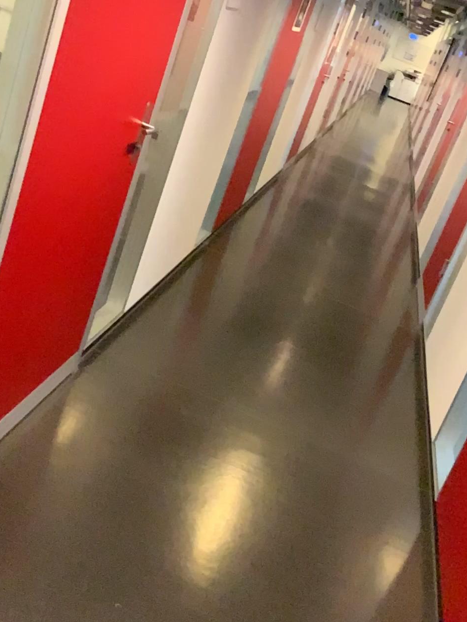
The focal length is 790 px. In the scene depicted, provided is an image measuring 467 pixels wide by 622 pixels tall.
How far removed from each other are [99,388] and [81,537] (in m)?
0.86

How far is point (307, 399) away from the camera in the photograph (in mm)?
3665

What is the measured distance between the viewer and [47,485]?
2.49 metres

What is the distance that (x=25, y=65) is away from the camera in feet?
5.82

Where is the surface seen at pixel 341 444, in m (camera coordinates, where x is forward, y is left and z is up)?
(3.39, -0.46, -0.56)

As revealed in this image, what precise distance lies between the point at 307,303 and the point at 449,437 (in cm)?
182

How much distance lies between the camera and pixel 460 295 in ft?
13.2

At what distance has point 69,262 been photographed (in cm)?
267

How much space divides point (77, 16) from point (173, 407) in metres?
1.72

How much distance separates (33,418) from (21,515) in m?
0.51

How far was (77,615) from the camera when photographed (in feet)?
6.81

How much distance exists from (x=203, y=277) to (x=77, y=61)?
8.84ft

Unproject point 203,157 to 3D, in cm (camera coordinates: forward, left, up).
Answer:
(415, 16, 81)

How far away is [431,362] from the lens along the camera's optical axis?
409 cm

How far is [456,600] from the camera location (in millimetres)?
2299

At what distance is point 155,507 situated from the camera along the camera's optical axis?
8.47 ft

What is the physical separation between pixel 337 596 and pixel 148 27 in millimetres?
1848

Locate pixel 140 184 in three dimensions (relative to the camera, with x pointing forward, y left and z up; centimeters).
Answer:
(325, 38, 53)
